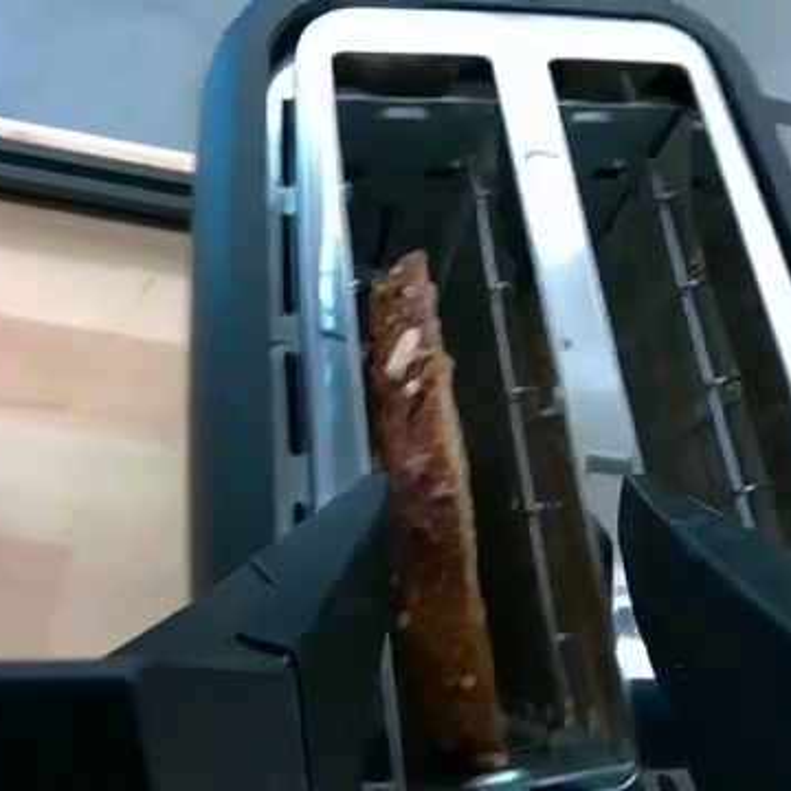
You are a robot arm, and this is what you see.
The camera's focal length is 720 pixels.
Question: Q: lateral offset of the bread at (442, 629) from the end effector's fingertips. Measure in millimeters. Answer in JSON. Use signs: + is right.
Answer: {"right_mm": -12}

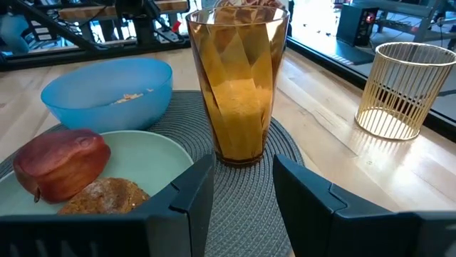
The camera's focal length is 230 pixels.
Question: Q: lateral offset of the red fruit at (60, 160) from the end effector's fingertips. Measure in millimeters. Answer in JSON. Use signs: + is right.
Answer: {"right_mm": -158}

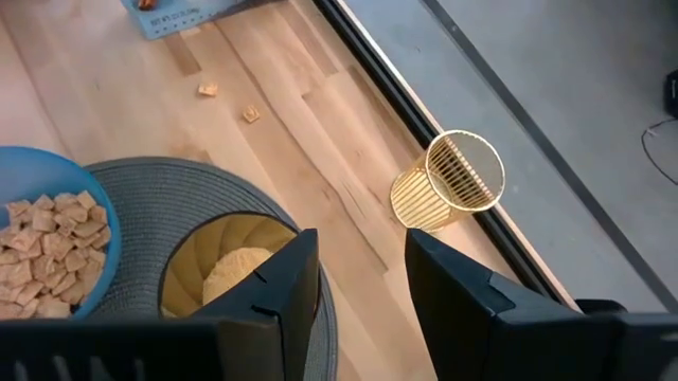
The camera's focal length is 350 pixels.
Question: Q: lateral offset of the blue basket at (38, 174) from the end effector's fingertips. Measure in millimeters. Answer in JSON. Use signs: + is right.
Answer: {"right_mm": -282}

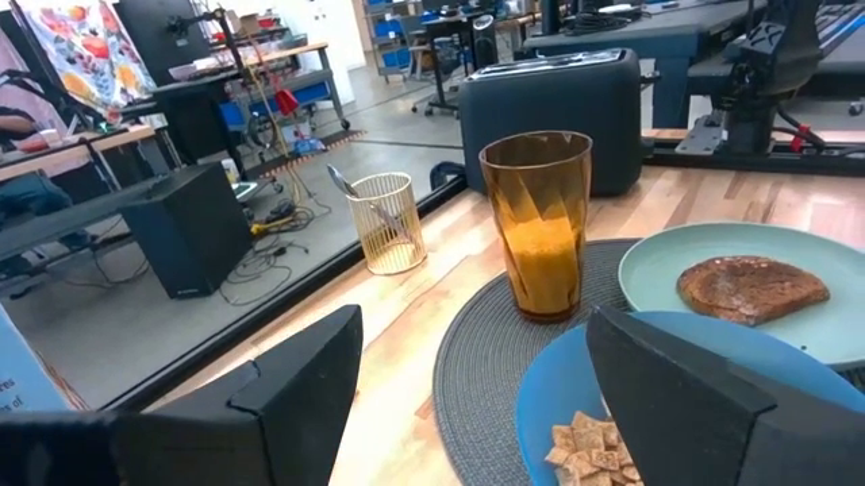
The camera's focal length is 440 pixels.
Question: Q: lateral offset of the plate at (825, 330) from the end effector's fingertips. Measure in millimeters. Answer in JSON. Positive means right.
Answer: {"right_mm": 287}

